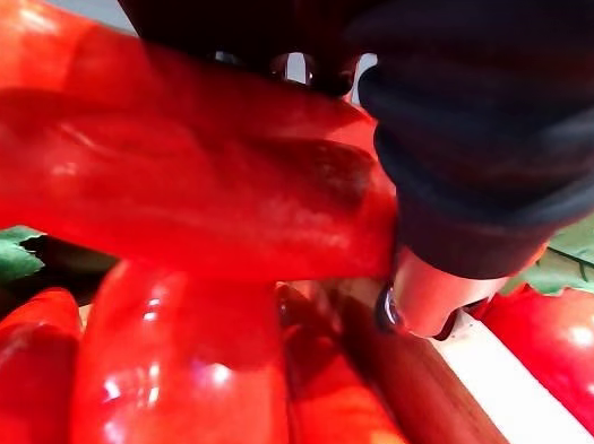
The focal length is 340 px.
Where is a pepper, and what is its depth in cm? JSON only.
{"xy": [179, 401], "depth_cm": 7.9}
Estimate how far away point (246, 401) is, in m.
0.082
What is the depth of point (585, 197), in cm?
6.5
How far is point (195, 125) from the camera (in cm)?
8.3
